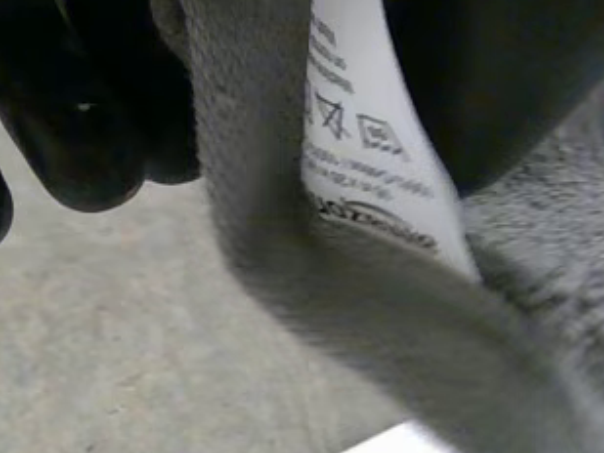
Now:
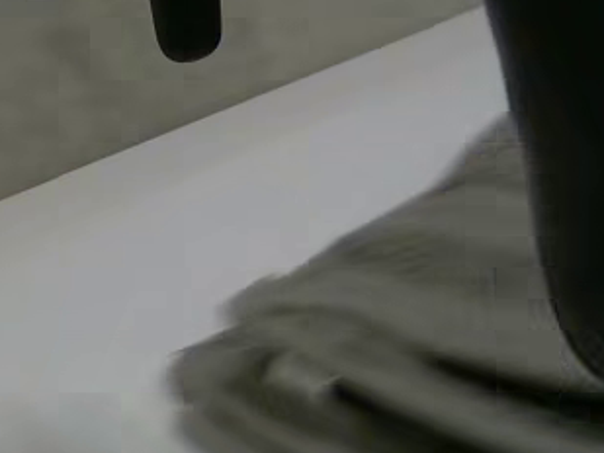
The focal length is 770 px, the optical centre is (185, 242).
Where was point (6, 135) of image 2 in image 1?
[262, 431]
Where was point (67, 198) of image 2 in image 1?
out of view
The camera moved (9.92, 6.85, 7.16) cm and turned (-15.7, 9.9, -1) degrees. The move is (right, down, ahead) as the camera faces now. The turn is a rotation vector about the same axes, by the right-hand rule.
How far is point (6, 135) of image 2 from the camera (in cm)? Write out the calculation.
Same point in image 1: (262, 431)
Lens distortion: small
Corrected for the turn = (262, 431) rotated by (15.7, -9.9, 1) degrees = (126, 216)
Shift in x = 126 − 6 = 120 px
Pixels from centre = 126 − 185 = -59 px
Depth = (focal length × move right − pixels from centre × move ahead) ÷ shift = (770 × 9.92 − (-59) × 7.16) ÷ 120 = (7638.4 − (-422.44)) ÷ 120 = 8060.84 ÷ 120 = 67.2 cm
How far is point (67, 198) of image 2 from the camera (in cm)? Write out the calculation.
Same point in image 1: out of view, so can't triangulate
Depth ≈ 62.5 cm
